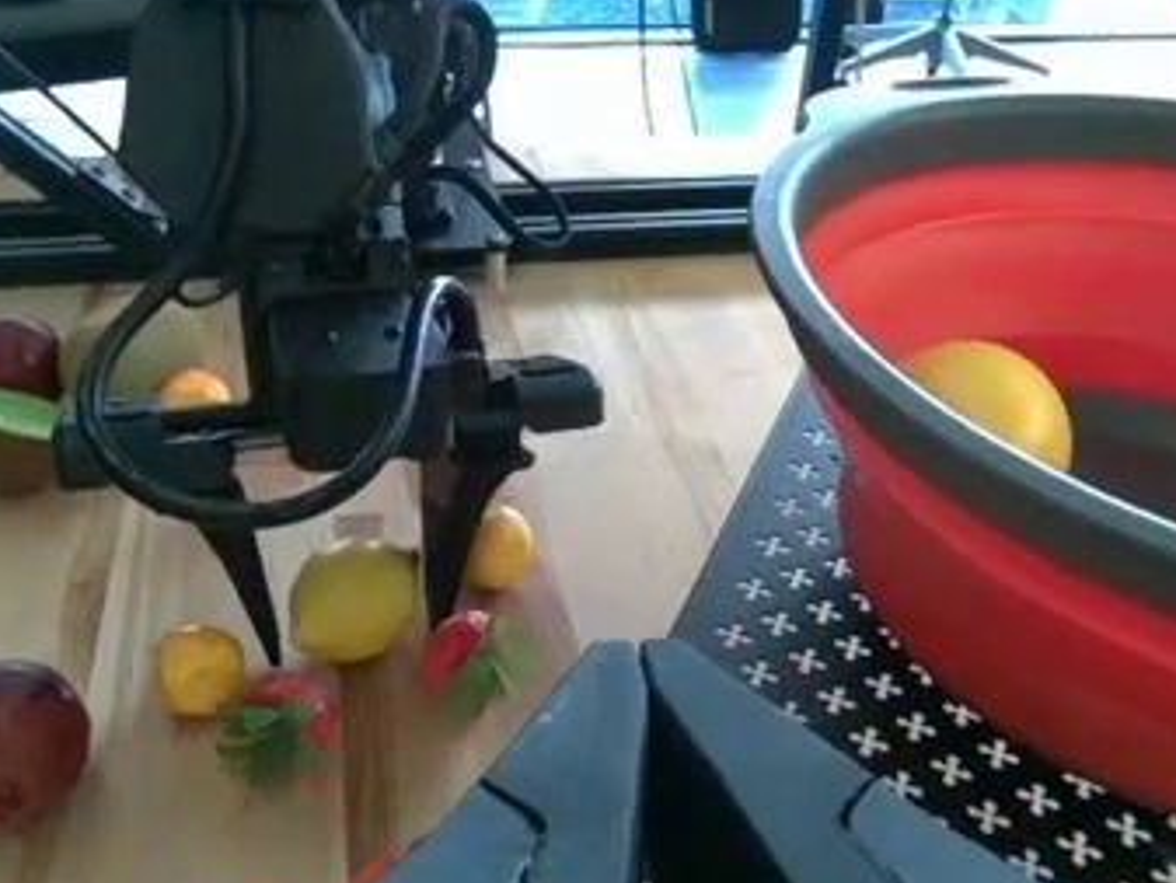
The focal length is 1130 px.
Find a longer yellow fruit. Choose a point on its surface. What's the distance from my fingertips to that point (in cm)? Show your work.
Where the fingertips would meet: at (655, 676), depth ≈ 10.9 cm
Longer yellow fruit: at (350, 591), depth ≈ 39.3 cm
Ahead = object depth - fingertip depth = 39.3 - 10.9 = 28.4 cm
Right of the fingertips ≈ -7.8 cm
Down from the fingertips ≈ 1.9 cm
Total distance = sqrt(ahead^2 + right^2 + down^2) = sqrt(28.4^2 + (-7.8)^2 + 1.9^2) = 29.5 cm
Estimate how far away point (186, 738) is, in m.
0.38
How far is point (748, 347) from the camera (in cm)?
60.0
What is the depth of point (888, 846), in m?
0.07
